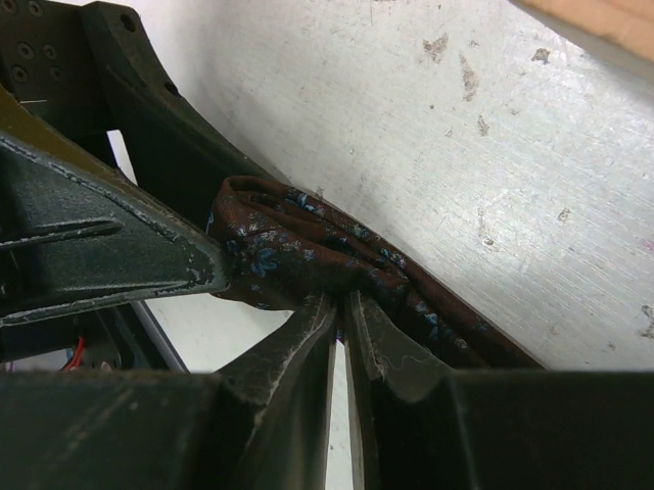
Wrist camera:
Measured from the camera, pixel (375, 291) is 13.8 cm away.
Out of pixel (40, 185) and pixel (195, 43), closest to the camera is pixel (40, 185).
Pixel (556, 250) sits 11.2 cm from the camera.
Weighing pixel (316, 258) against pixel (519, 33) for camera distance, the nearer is pixel (519, 33).
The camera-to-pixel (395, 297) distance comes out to 13.7 cm.
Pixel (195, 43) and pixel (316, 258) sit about 15.7 cm from each other.
